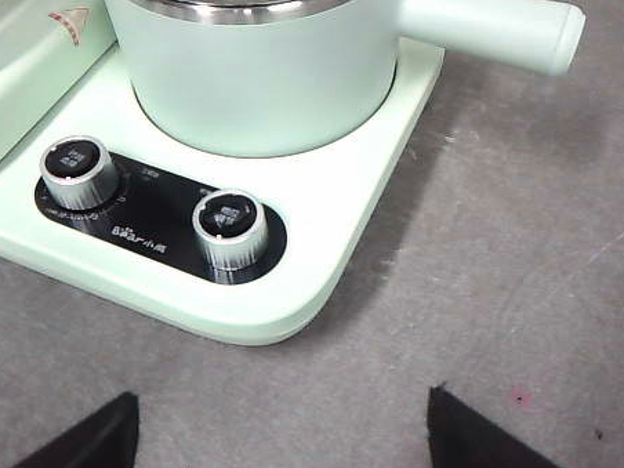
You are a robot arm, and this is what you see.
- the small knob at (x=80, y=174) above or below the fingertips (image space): above
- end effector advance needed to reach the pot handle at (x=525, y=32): 7.5 in
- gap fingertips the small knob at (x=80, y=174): 8.3 in
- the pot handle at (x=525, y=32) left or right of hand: right
